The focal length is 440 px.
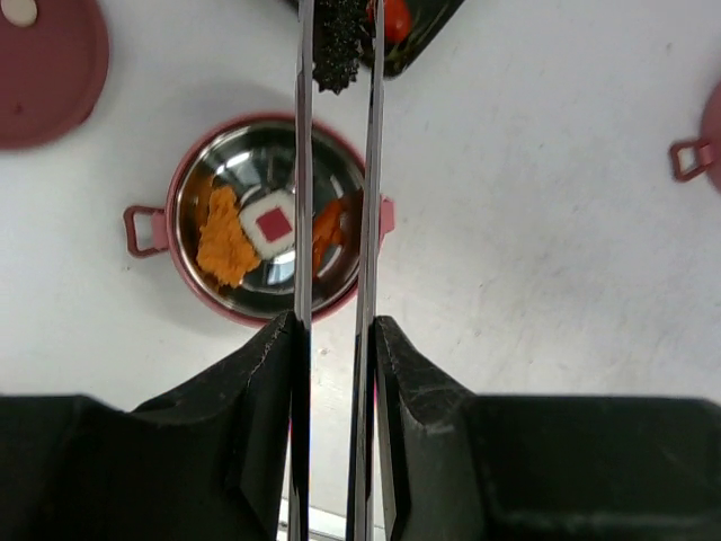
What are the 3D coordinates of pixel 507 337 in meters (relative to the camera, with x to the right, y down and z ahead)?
(0.147, 0.059, 0.418)

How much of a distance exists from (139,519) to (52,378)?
36.0cm

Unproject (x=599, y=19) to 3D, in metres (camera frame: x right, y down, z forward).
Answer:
(0.226, -0.232, 0.398)

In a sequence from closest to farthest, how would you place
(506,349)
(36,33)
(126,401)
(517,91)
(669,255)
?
1. (36,33)
2. (126,401)
3. (517,91)
4. (506,349)
5. (669,255)

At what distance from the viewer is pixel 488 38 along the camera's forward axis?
377 millimetres

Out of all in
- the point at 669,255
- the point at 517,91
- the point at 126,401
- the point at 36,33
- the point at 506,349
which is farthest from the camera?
the point at 669,255

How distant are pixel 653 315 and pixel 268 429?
49.0 cm

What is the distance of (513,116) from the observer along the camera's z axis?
1.281 ft

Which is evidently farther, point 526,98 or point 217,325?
point 526,98

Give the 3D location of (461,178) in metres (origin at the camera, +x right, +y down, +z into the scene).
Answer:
(0.096, -0.084, 0.387)

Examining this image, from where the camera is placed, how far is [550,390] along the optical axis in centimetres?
43.6

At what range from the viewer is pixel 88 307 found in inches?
13.13

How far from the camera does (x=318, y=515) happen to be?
399 mm

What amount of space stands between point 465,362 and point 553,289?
111mm

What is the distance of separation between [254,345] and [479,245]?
322 mm

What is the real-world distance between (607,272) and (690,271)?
0.10 m

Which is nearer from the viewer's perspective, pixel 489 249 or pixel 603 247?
pixel 489 249

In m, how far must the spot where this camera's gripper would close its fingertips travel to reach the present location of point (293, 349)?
0.03

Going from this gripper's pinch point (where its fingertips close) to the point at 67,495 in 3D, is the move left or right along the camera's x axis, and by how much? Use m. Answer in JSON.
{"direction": "left", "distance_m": 0.017}

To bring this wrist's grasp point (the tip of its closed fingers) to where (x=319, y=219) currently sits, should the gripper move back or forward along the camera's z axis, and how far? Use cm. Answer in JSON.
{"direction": "forward", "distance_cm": 19.2}

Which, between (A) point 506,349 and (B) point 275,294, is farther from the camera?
(A) point 506,349

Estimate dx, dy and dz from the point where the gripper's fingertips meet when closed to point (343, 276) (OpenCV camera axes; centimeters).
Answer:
(-0.2, -1.5, 19.4)

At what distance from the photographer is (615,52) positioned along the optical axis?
405 mm

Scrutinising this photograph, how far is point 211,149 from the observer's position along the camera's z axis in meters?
0.28

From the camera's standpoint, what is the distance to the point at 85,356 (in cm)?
33.8

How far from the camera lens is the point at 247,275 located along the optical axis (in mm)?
337

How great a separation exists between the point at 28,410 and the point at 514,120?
423 millimetres
